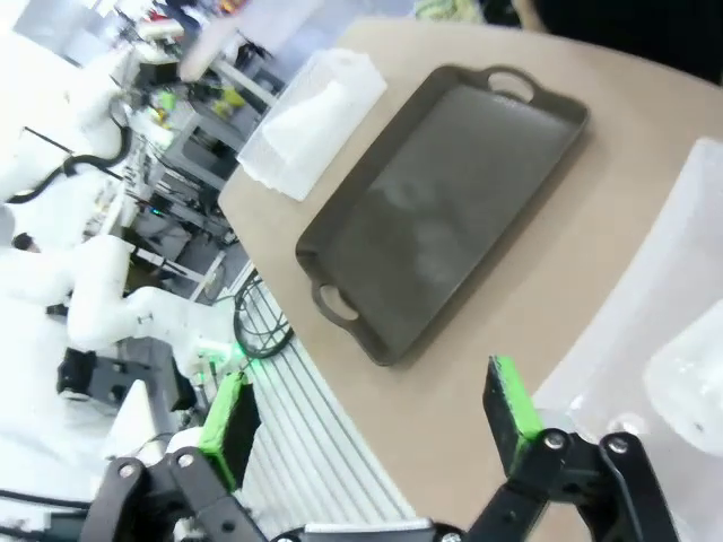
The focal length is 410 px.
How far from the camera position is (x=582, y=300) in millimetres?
355

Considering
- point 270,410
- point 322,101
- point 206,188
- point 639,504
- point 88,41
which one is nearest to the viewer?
point 639,504

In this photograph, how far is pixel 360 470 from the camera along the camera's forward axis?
1.978 ft

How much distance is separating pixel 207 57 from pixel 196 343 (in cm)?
176.3

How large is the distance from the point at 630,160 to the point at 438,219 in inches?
9.67

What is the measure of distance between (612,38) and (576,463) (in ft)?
1.96

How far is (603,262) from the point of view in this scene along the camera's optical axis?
35.3 cm

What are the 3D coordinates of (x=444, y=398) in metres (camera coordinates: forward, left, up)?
(0.415, -0.086, -0.124)

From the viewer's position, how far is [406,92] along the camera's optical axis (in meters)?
0.65

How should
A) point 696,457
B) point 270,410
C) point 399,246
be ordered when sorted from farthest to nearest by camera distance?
point 270,410 > point 399,246 > point 696,457

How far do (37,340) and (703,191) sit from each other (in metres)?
3.86

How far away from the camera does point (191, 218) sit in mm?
2469

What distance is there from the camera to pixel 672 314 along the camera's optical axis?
0.29m

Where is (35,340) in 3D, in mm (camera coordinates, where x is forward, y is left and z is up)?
(2594, 2701, -496)

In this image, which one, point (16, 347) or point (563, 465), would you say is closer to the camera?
point (563, 465)

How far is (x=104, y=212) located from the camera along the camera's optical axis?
2.25 metres

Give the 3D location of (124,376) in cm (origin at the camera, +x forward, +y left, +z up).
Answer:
(267.5, 179.0, -72.4)

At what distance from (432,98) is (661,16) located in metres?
0.37

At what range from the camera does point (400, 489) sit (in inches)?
15.88

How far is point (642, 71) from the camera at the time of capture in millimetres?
380

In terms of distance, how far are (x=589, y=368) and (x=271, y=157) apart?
71.9 cm

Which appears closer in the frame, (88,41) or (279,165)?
(279,165)

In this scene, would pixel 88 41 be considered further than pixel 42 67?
Yes
